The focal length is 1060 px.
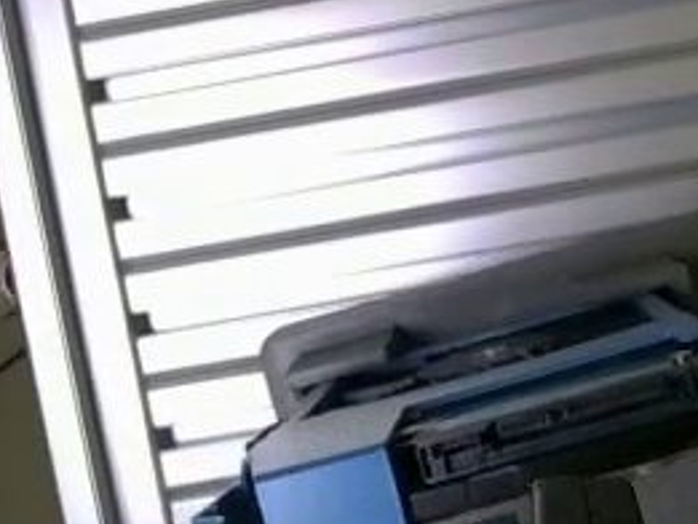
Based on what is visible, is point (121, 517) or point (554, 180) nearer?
point (554, 180)

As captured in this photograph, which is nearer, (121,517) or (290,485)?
(290,485)

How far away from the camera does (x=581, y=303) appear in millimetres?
317

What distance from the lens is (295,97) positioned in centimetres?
36.0

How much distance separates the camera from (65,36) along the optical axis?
0.369m

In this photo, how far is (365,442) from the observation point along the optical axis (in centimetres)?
20.9

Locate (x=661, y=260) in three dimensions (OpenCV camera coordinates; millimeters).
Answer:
(97, 0, 317)

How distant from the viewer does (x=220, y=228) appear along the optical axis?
0.367m

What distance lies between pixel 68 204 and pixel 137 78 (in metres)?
0.049

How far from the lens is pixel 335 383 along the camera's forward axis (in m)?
0.312

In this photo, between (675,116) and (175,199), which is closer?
(675,116)

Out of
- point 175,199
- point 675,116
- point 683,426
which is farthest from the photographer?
point 175,199

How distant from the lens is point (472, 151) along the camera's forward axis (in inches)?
13.87

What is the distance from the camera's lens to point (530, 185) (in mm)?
350

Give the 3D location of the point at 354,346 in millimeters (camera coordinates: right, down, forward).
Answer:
(2, 27, 340)

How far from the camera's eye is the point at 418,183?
1.168 ft

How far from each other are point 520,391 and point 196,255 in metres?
0.173

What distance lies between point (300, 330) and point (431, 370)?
0.073m

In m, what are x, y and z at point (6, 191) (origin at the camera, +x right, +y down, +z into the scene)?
(-0.115, -0.024, 0.376)

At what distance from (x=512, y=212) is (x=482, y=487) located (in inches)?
6.45

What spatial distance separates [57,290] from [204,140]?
7.2cm

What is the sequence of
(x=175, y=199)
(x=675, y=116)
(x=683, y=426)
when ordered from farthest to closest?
(x=175, y=199) > (x=675, y=116) > (x=683, y=426)

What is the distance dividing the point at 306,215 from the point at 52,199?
8.9cm
